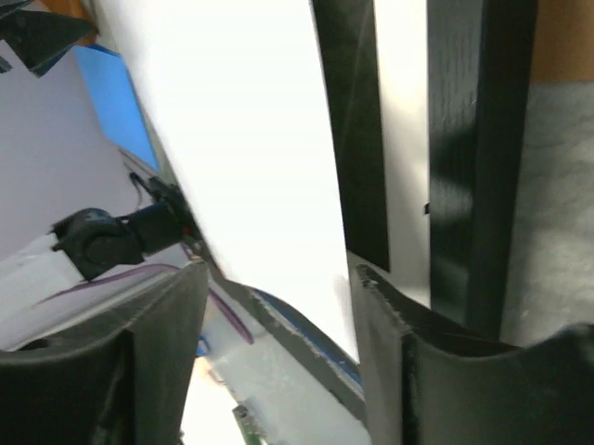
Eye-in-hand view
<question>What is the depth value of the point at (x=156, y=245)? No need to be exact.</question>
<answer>about 0.52 m</answer>
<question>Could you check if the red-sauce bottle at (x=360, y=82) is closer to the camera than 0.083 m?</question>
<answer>The camera can't see the red-sauce bottle from here.</answer>
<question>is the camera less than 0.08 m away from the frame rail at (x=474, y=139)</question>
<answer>no</answer>
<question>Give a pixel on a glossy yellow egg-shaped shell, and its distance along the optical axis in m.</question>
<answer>I can't find the glossy yellow egg-shaped shell in this picture.</answer>
